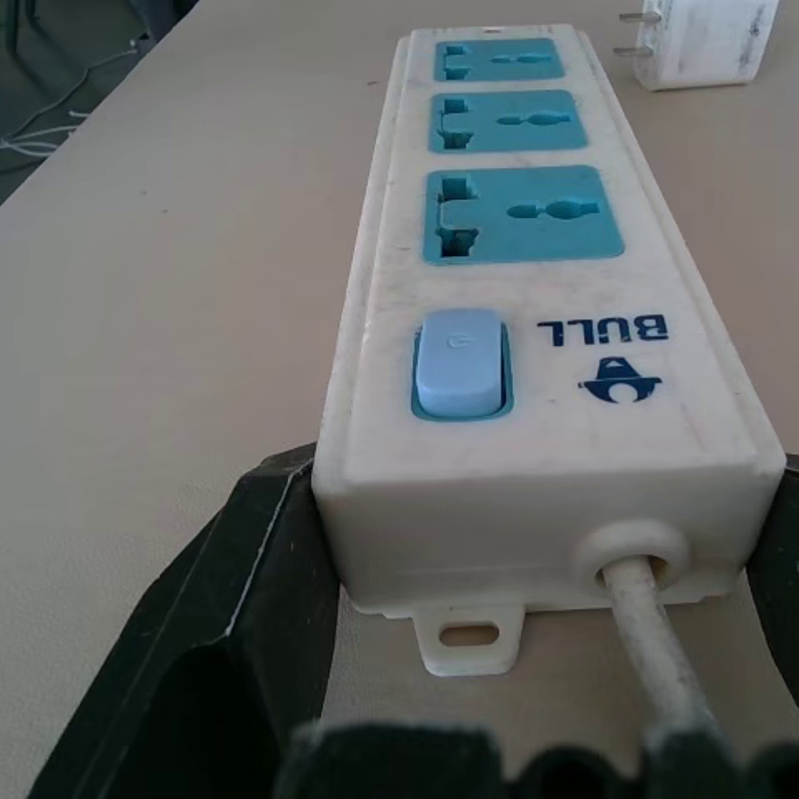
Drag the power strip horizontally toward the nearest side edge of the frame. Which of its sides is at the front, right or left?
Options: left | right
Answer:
right
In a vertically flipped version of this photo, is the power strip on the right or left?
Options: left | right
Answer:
right
